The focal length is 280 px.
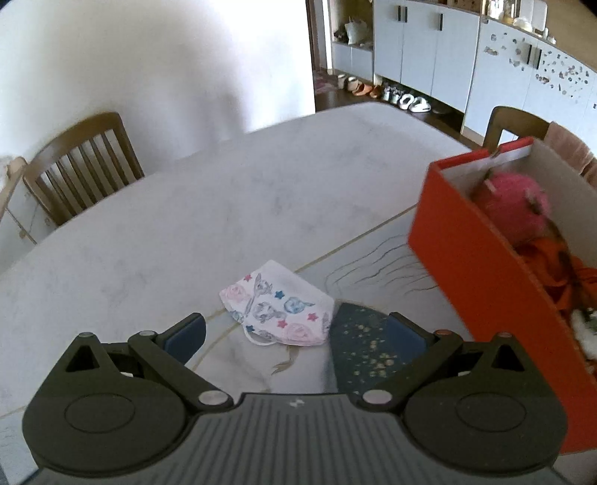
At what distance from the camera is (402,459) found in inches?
1.52

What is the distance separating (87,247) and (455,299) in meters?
0.479

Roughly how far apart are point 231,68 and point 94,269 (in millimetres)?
956

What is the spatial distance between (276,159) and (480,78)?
1.845m

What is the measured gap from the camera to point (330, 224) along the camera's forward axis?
0.315 metres

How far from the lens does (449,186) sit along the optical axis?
0.620ft

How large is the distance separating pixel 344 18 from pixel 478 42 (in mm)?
1571

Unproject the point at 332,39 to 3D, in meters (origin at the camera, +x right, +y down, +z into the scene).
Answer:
(0.373, -2.156, 2.274)

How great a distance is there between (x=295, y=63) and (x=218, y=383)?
4.057ft

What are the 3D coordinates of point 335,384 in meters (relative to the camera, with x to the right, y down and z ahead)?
(0.032, 0.112, 0.209)

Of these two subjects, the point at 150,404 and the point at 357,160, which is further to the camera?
the point at 357,160

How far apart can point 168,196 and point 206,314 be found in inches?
8.28

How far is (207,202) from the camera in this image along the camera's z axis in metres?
0.359

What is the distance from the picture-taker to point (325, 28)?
7.097ft

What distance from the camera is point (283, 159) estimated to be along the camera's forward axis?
40.0 centimetres

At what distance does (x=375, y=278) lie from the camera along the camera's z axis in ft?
0.876

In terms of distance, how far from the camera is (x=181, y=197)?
373mm

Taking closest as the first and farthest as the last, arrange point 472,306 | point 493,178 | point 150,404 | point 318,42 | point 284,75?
point 150,404
point 472,306
point 493,178
point 284,75
point 318,42

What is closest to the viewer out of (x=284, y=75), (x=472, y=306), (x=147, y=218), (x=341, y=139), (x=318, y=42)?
(x=472, y=306)

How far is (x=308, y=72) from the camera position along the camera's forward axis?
109.3 cm

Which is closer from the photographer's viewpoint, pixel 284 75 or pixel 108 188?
pixel 108 188

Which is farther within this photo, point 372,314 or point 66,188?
point 66,188

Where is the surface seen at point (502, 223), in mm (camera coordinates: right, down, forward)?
(193, -24, 209)
